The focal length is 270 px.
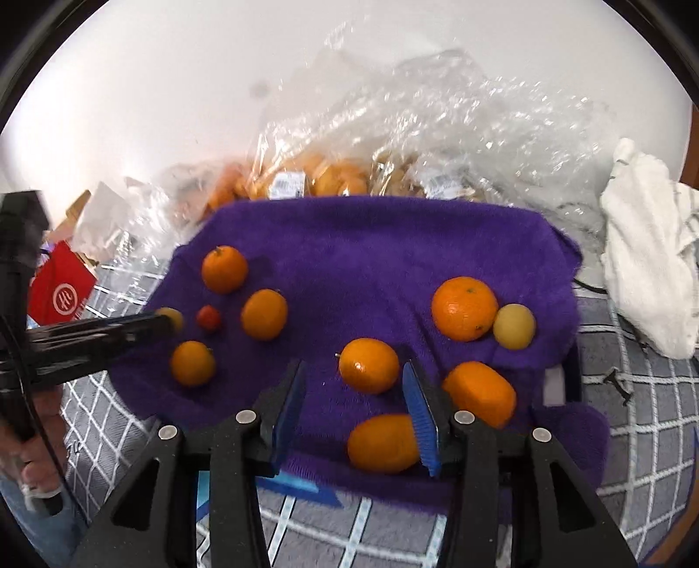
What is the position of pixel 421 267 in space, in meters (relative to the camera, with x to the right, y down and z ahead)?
(0.052, -0.023, 0.205)

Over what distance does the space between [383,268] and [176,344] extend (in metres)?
0.18

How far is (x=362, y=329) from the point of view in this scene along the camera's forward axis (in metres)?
0.18

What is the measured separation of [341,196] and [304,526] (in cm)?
25.1

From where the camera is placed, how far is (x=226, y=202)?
0.34 meters

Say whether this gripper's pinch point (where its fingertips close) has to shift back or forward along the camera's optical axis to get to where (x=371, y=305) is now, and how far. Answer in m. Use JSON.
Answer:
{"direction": "forward", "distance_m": 0.062}

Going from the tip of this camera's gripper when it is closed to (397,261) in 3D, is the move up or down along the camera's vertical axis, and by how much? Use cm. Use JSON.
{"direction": "up", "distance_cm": 6.6}

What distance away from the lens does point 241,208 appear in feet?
0.86

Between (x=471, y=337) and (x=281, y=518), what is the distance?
0.16 meters

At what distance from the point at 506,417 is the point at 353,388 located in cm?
8.4

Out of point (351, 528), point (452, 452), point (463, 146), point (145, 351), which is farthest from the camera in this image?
point (463, 146)

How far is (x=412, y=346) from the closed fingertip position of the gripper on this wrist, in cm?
5.1

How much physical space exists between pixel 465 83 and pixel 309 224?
237mm

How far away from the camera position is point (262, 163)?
313 mm

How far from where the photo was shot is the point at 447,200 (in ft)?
0.67

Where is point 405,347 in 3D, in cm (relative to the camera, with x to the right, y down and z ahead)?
(3.2, 3.1, 16.6)

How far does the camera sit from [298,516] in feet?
0.38

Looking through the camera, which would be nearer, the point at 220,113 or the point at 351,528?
the point at 351,528

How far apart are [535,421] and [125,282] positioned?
0.47 meters

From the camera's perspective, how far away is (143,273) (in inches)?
11.04

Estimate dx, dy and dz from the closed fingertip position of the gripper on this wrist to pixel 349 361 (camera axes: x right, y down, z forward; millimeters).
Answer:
(-4, -2, 15)

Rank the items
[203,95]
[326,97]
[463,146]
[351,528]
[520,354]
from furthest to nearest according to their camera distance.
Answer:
[203,95] → [326,97] → [463,146] → [520,354] → [351,528]

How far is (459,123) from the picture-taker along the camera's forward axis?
0.23 metres

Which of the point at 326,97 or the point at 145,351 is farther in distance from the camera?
the point at 326,97

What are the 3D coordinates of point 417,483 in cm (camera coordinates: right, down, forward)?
(2.7, 8.0, 9.4)

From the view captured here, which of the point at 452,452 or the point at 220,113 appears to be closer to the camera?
the point at 452,452

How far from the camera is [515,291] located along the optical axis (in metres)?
0.17
